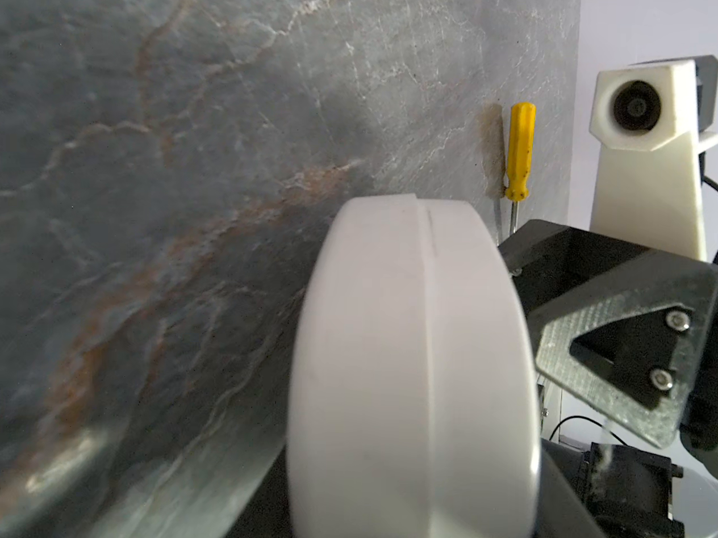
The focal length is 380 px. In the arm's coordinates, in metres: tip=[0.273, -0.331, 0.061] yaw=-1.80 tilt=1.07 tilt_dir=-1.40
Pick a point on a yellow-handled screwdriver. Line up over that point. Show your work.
Yellow-handled screwdriver: at (521, 128)
Where the gripper would land: (279, 381)
Offset right in the image ≈ 0.203 m
Offset up in the image ≈ 0.086 m
Image right, in the arm's axes = (cos(yaw), sin(yaw)) = (cos(-1.80), sin(-1.80)) = (-0.227, -0.974)
Image up, in the arm's axes = (-sin(yaw), cos(yaw)) = (0.974, -0.227)
Move = offset right * image right + offset up * image up = 0.203 * (-0.227, -0.974) + 0.086 * (0.974, -0.227) = (0.038, -0.217) m
Target = tip + move = (0.273, -0.331) + (0.038, -0.217) = (0.311, -0.548) m
Length of the move = sqrt(0.038^2 + (-0.217)^2) = 0.220 m
Lined up already (within 0.02 m)? 0.220 >= 0.02, so no
